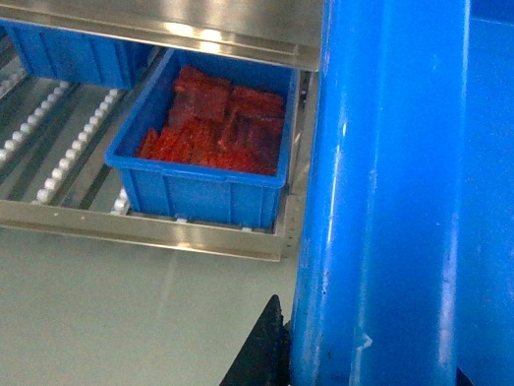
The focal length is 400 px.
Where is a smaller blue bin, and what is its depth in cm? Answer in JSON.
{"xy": [58, 54], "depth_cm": 104.7}
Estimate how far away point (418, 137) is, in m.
0.066
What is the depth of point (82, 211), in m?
0.857
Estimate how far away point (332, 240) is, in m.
0.068
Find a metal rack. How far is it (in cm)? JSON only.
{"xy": [47, 198], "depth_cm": 85.5}
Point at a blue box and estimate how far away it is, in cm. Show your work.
Position in the image: (199, 193)
Edge pixels: (123, 125), (289, 150)
Span in the image = sqrt((289 - 123)^2 + (150 - 125)^2) = 168 px
Actual span ≈ 34.7 cm
Distance from the camera = focal length * actual span / span in the image = 400 * 34.7 / 168 = 82.6 cm
